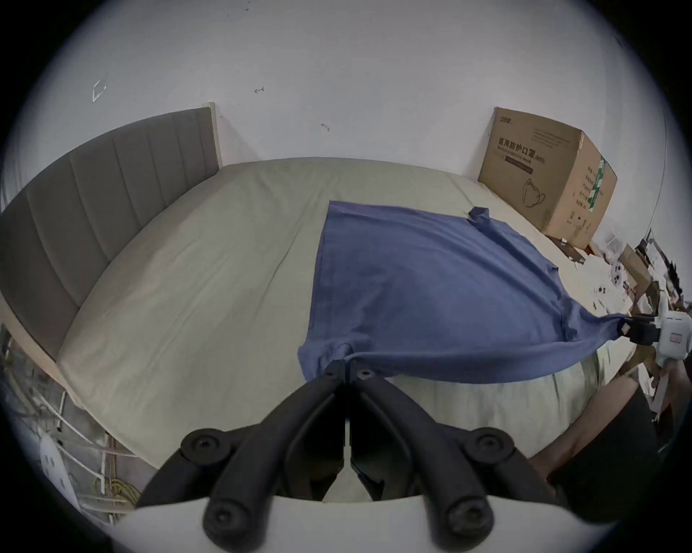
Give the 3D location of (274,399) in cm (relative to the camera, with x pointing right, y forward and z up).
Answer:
(-7.5, 18.2, -12.8)

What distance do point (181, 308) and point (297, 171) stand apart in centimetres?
66.3

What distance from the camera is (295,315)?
260 millimetres

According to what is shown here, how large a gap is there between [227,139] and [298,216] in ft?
2.874

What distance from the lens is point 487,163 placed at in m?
0.896

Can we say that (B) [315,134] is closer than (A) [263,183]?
No

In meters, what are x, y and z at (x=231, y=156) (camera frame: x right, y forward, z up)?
(-0.629, 0.881, 0.663)

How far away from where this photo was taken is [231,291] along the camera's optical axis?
27.9 cm

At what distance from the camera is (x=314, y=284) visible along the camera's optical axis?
0.298 meters

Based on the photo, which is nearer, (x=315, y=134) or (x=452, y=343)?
(x=452, y=343)

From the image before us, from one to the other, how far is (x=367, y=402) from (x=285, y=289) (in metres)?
0.239

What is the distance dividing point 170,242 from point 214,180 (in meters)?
0.495

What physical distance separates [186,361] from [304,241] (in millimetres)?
281

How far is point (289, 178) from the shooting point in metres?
0.661

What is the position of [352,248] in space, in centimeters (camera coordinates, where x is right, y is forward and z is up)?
(1.1, 36.4, 5.2)

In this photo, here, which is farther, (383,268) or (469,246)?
(469,246)

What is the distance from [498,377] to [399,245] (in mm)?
281

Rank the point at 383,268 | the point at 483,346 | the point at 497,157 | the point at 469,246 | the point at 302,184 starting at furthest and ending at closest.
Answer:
the point at 497,157 → the point at 302,184 → the point at 469,246 → the point at 383,268 → the point at 483,346

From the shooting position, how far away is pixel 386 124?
83.0 cm

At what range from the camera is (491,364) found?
19.0 cm

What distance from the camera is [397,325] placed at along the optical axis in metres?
0.254

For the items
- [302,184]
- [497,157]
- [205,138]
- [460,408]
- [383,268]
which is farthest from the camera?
[497,157]

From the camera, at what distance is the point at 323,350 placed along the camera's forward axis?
219 mm
